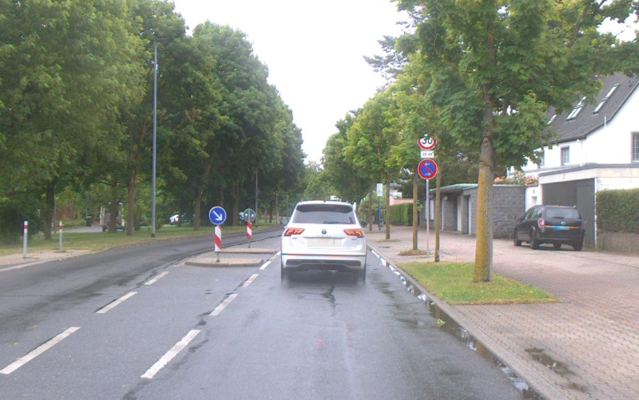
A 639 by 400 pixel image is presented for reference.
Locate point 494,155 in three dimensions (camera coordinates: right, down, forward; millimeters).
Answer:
(3171, -768, 15065)

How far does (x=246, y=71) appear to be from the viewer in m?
50.8

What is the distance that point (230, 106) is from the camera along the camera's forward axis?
159 feet

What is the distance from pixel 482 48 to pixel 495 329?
6088 mm

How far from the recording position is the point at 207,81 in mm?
40088

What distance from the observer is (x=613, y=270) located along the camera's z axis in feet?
57.9

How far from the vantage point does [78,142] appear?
108 ft

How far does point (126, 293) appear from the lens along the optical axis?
46.7 feet

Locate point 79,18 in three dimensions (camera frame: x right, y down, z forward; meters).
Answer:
(-8.02, -5.78, 27.60)

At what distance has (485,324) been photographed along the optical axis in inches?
425

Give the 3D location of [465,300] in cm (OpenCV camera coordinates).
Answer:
(235, 154, 1331)

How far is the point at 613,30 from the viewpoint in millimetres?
17162

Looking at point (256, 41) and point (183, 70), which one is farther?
point (256, 41)

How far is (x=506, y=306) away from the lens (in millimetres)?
12596

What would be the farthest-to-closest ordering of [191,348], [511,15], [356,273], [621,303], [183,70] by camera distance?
[183,70], [356,273], [511,15], [621,303], [191,348]

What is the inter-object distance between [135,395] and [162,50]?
3390cm

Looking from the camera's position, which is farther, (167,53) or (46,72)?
(167,53)

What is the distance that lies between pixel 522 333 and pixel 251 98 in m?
40.5

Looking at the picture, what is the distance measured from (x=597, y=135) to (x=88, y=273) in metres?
36.5

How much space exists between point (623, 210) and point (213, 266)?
14109 millimetres

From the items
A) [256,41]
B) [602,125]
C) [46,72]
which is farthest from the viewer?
[256,41]

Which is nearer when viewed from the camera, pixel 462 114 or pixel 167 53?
pixel 462 114

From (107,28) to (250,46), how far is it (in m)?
22.3
